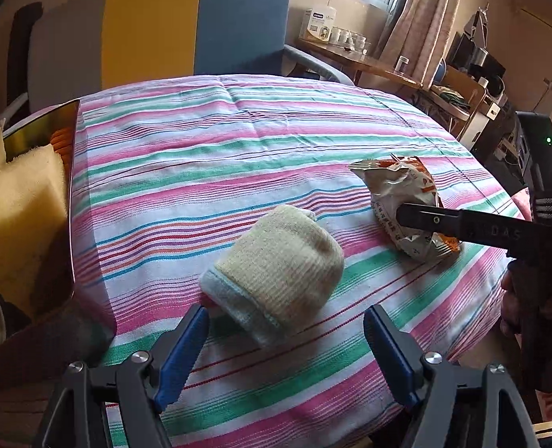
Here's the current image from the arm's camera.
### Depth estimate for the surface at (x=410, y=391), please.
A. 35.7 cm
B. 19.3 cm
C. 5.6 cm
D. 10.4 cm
C

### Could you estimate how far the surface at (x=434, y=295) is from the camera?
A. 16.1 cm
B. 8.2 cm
A

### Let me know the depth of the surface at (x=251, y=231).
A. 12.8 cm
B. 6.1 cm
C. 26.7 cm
A

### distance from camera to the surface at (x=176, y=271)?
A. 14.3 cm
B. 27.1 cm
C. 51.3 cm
A

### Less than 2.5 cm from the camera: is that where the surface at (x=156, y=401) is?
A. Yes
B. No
B

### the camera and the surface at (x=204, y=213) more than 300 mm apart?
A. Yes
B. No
B

